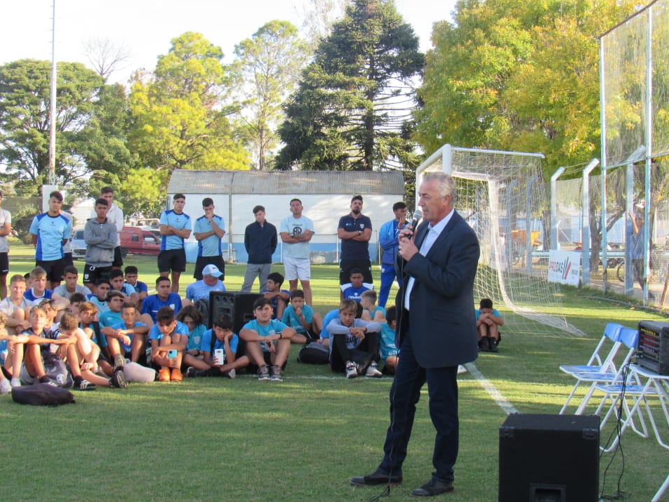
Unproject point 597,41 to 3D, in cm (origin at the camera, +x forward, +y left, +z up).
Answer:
(2612, -835, 666)

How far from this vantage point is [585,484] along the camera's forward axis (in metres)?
3.58

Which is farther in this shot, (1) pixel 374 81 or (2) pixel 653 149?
(1) pixel 374 81

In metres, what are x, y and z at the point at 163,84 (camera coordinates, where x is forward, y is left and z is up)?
(54.98, 11.38, 11.10)

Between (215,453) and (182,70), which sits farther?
(182,70)

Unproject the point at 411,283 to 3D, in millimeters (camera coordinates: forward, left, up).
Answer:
(5022, -471, -197)

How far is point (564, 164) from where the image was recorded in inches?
1111

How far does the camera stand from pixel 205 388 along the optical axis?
337 inches

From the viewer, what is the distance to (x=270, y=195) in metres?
40.9

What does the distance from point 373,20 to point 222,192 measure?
1440 cm

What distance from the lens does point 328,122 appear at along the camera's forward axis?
4744 cm

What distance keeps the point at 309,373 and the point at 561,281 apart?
1586 centimetres

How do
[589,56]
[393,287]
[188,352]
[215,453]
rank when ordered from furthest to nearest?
[589,56]
[393,287]
[188,352]
[215,453]

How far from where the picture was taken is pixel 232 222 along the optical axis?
40268 mm

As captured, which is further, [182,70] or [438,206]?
[182,70]

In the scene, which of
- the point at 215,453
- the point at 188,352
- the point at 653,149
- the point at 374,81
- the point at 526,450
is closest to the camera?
the point at 526,450

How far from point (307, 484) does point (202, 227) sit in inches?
335

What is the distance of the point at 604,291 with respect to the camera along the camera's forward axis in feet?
66.4

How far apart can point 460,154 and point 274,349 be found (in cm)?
696

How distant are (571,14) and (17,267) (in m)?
21.5

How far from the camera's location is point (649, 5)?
1701 centimetres

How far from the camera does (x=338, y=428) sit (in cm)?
668

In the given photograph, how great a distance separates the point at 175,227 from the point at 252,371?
4135mm
